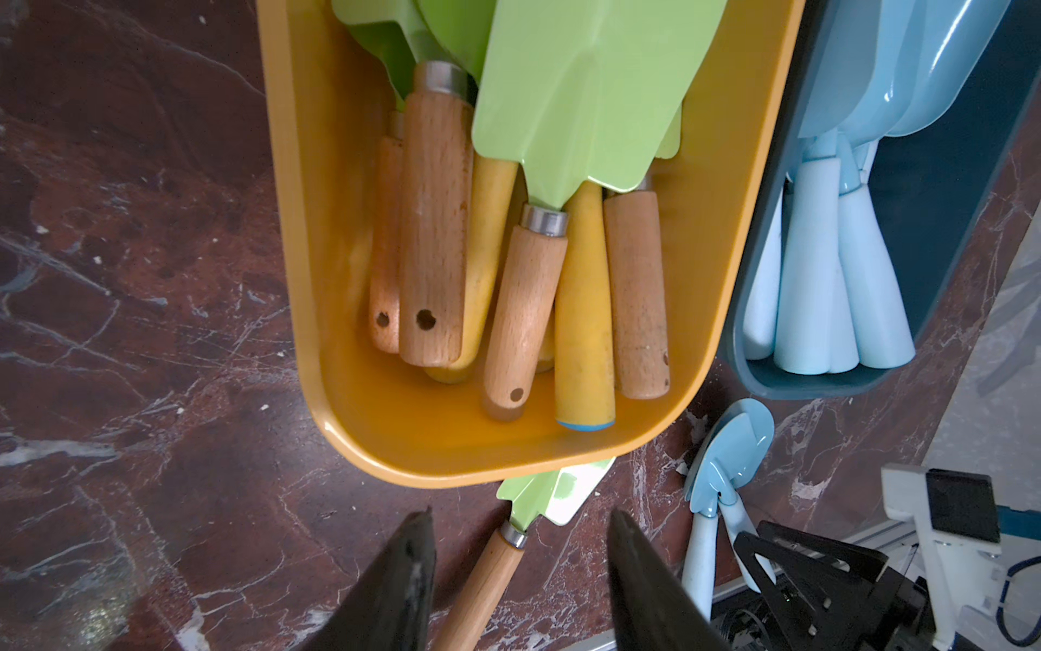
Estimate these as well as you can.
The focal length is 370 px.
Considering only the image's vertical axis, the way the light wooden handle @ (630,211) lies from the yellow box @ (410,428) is up.
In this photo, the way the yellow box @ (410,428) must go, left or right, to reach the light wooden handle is right.
